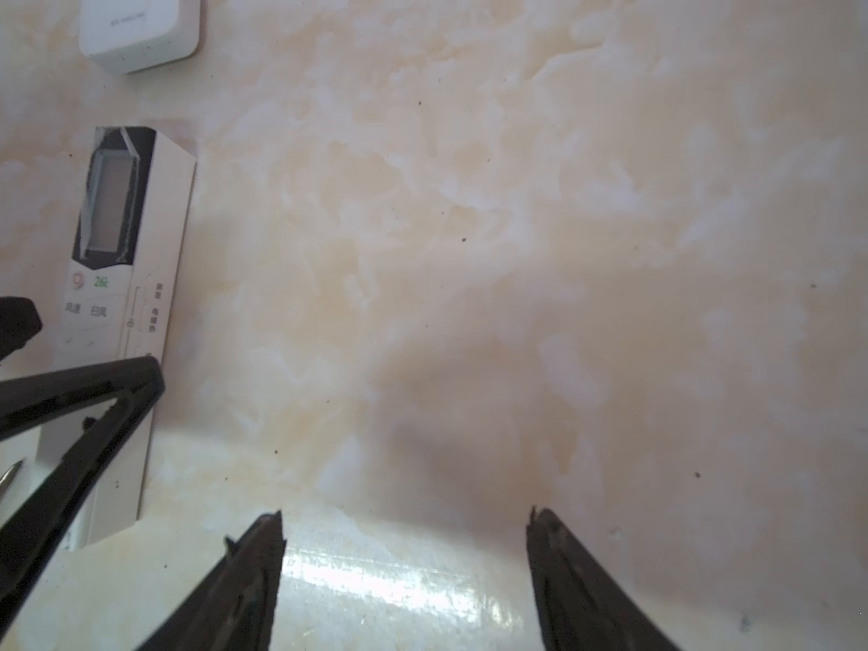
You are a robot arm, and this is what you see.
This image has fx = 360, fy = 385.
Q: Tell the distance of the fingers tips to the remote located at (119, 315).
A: 129 mm
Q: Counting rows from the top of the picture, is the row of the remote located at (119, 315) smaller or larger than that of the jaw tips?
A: smaller
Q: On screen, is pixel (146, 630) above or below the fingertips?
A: below
